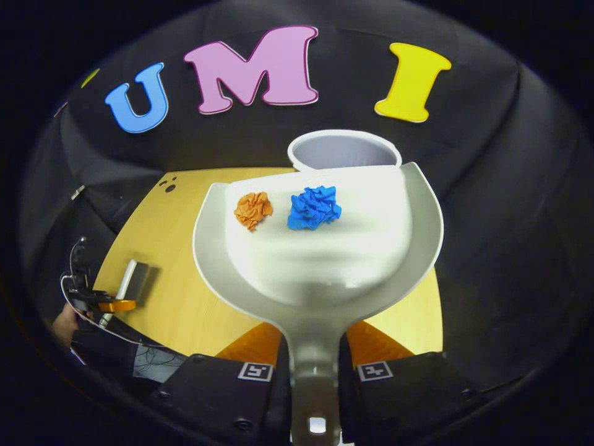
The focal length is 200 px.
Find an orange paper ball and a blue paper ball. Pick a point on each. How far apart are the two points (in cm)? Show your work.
Orange paper ball: at (252, 209), depth ≈ 17.7 cm
Blue paper ball: at (314, 207), depth ≈ 16.8 cm
Difference across the image ≈ 5.7 cm
Depth difference = 17.7 − 16.8 = 0.9 cm
Total distance = √(difference across the image² + depth difference²) = √(5.7² + 0.9²) = 5.8 cm
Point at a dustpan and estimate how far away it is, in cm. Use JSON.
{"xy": [318, 272], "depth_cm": 15.2}
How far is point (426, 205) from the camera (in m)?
0.136
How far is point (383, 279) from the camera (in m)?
0.140
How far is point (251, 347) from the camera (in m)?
0.087
